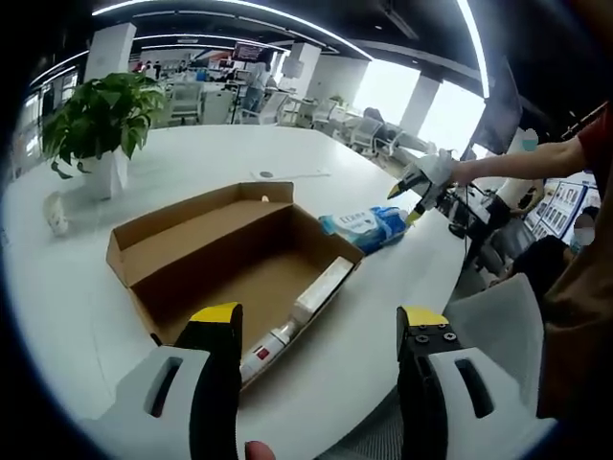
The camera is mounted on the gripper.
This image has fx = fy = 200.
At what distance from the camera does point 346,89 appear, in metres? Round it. About 5.16 m
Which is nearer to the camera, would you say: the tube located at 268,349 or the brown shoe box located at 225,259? The tube
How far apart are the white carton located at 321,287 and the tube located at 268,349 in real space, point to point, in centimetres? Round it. About 11 cm
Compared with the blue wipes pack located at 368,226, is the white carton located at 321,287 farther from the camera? No
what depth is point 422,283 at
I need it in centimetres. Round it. About 43 cm
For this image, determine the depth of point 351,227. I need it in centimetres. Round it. About 40 cm
